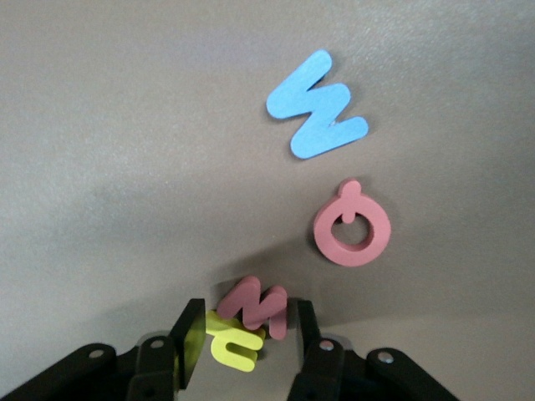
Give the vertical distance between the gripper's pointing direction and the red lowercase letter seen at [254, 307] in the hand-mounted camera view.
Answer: 1.4 centimetres up
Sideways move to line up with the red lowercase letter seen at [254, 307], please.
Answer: 0.3 centimetres right
